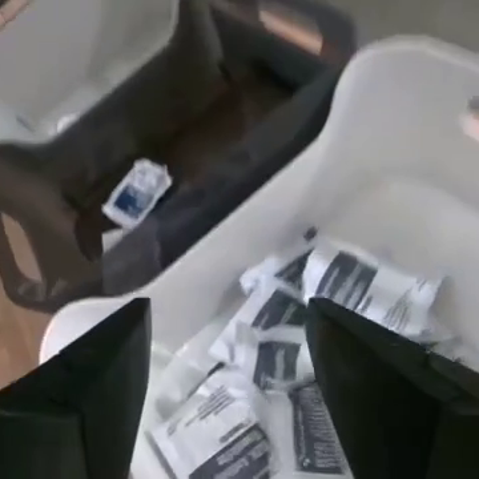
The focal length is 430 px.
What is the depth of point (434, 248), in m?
0.198
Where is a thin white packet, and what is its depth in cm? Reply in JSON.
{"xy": [389, 294], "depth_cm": 18.8}
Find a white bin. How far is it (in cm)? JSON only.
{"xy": [469, 198], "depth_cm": 19.4}
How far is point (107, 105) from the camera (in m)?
0.283
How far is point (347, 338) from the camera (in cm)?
8.2
